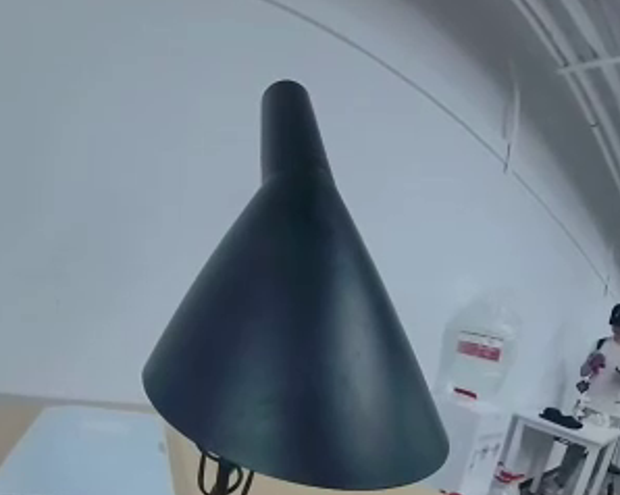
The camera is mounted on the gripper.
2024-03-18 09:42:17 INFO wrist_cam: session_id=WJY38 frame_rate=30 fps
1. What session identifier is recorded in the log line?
The identifier is WJY38.
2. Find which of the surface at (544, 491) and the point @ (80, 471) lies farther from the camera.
surface at (544, 491)
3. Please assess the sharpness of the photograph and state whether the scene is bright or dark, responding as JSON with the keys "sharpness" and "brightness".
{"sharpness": "somewhat soft", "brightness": "bright"}
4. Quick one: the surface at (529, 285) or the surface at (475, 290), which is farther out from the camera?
surface at (529, 285)
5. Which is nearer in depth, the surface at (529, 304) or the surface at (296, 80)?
surface at (296, 80)
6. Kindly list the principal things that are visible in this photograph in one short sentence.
The photograph shows a dark conical lampshade, a water dispenser with a large bottle, a white table, a pale flat object and a person at the right edge.
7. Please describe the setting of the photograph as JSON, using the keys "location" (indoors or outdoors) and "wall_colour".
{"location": "indoors", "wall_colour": "white"}
